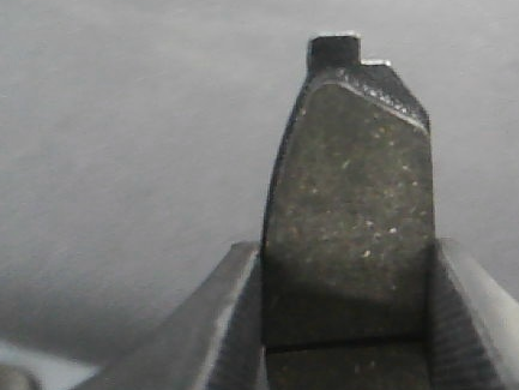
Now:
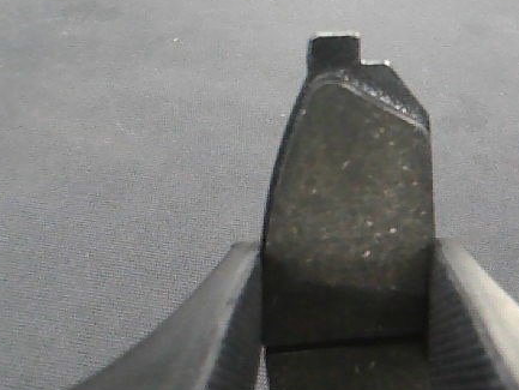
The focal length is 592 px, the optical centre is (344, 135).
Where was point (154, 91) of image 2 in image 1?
[261, 32]
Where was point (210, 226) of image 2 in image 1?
hidden
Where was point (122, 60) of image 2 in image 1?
[232, 8]
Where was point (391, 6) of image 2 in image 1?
out of view
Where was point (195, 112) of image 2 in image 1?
[297, 49]
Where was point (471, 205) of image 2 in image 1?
out of view
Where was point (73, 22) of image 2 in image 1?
out of view
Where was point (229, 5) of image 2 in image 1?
out of view
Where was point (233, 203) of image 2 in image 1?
hidden
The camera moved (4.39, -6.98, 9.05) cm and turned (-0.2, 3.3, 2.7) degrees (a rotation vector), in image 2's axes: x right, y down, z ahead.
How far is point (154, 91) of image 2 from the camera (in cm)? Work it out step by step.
In image 1: (261, 32)
Lens distortion: small
Without the rotation = (261, 32) rotated by (0.2, -3.3, -2.7) degrees = (221, 34)
Parallax in x = 221 - 154 = 67 px
Pixels from centre = 221 - 344 = -123 px
Depth = (focal length * move right - pixels from centre * move ahead) / parallax = (592 * 4.39 - (-123) * 9.05) / 67 = (2598.88 - (-1113.15)) / 67 = 3712.03 / 67 = 55.4 cm
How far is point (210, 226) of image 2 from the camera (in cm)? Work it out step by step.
In image 1: hidden, so can't triangulate
Estimated depth ~ 43.4 cm
